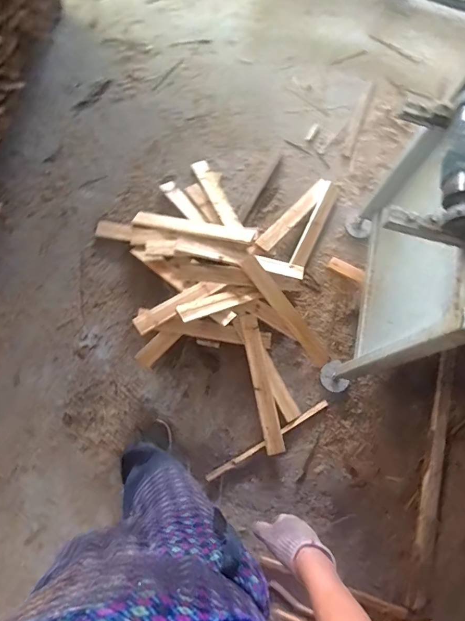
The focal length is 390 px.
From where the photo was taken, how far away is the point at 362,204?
1711 mm

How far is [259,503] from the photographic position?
1.292 meters

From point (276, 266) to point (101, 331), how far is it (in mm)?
700

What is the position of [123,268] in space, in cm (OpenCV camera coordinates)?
(-42.2, -16.4, 150.3)

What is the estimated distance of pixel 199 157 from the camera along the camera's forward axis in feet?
5.530

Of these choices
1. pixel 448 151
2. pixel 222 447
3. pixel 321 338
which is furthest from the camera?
pixel 321 338

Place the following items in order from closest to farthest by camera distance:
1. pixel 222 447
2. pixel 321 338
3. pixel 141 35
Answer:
pixel 222 447, pixel 321 338, pixel 141 35

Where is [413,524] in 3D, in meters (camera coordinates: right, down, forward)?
(0.615, 0.728, 1.312)

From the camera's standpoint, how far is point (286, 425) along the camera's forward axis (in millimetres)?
1389

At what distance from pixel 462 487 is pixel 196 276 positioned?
125.0 centimetres

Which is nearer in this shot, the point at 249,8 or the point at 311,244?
the point at 311,244

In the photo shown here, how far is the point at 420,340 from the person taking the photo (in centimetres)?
85.5

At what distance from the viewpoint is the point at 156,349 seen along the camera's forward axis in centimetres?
136.4

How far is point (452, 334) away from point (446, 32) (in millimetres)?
2070

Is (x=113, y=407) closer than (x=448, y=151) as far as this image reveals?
No

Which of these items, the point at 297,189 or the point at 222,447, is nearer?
the point at 222,447

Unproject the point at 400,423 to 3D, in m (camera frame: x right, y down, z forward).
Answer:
(0.626, 0.421, 1.436)

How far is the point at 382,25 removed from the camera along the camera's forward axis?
6.603 feet

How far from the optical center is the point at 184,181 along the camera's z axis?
1.646 meters

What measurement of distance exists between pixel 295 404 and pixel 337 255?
63.2 centimetres

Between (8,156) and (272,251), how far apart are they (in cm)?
110.1

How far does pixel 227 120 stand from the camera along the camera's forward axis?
174.1 cm

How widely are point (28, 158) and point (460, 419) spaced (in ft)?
6.470
